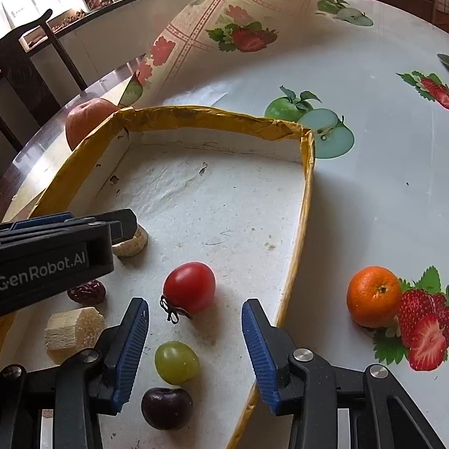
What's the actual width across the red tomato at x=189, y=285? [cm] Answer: 2.9 cm.
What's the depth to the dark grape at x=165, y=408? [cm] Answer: 11.7 cm.
